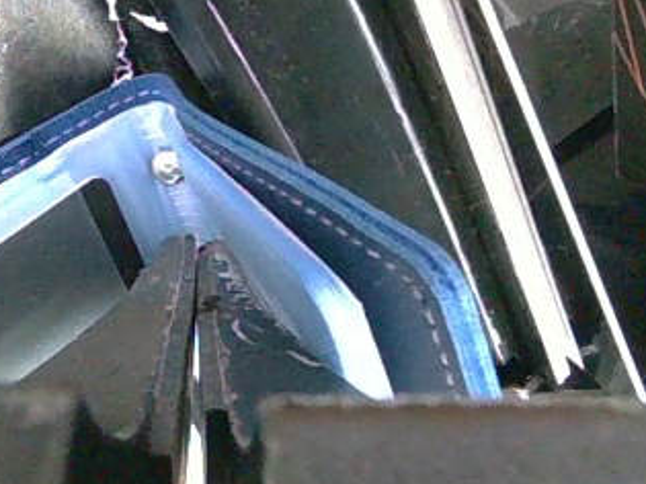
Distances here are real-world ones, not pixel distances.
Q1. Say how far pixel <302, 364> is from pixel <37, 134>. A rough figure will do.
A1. I'd say 6 centimetres.

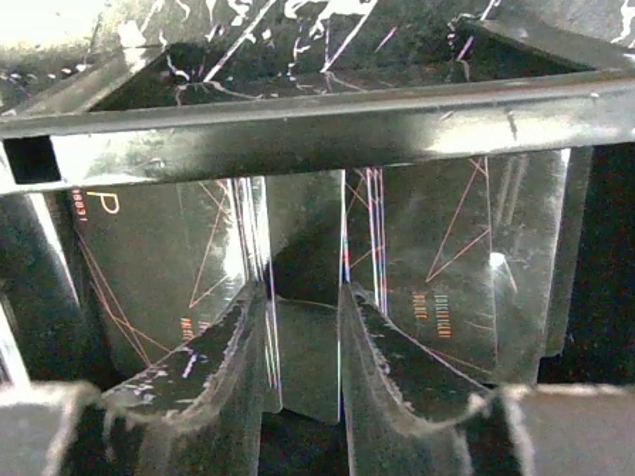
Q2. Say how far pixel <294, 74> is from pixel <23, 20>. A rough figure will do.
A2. I'd say 7 centimetres.

